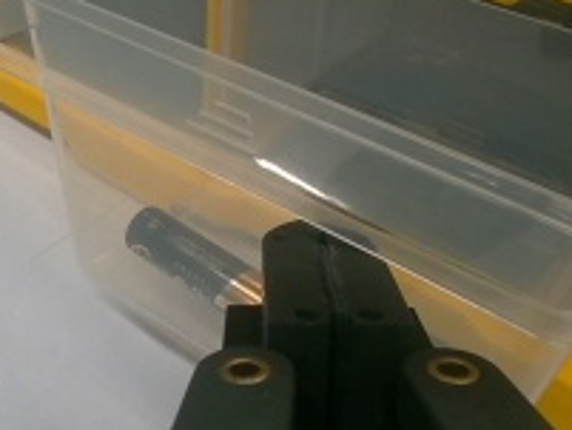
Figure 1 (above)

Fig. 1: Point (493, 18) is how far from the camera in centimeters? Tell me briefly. Estimated at 14.3 centimeters.
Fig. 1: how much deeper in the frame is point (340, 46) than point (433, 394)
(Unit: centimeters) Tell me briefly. 10.3 centimeters more distance.
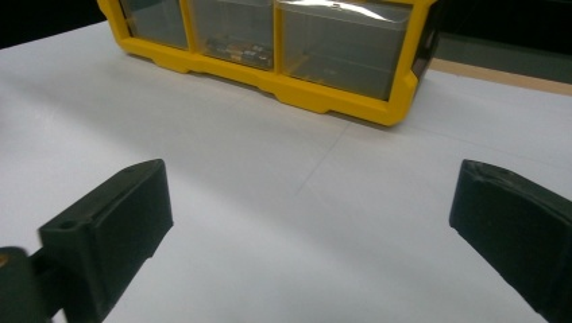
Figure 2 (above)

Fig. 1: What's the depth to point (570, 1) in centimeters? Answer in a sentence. It's about 12.5 centimeters away.
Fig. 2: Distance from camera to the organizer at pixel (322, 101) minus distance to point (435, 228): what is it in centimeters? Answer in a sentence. It's 9.2 centimeters farther away.
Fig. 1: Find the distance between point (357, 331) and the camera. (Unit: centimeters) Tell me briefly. About 7.6 centimeters.
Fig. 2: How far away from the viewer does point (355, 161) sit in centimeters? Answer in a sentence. I'd estimate 24.4 centimeters.
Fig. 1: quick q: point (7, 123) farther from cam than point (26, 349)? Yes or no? yes
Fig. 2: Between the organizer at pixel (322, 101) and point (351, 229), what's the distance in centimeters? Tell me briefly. Around 13.9 centimeters, point to point.
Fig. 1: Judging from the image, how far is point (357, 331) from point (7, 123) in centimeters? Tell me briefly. Best guess: 22.8 centimeters.
